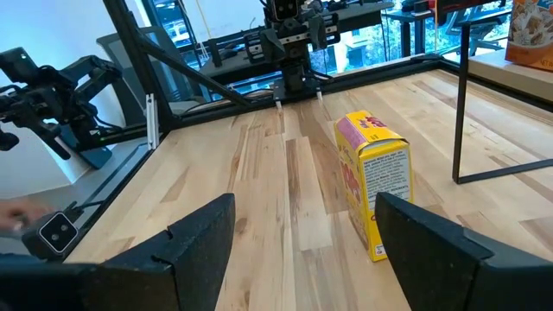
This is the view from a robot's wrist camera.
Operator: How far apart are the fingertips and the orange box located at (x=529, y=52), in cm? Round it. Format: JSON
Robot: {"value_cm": 22}
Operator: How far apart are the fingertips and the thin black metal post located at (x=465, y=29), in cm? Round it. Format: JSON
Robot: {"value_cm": 25}
